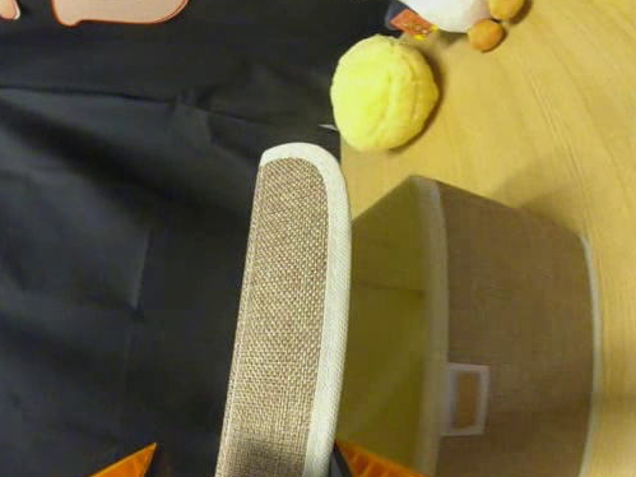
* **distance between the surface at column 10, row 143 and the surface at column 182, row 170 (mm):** 520
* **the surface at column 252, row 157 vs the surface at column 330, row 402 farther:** surface at column 252, row 157
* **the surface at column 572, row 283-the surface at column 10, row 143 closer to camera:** surface at column 572, row 283
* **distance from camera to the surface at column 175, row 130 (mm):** 1039
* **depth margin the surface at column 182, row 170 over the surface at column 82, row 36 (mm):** 278
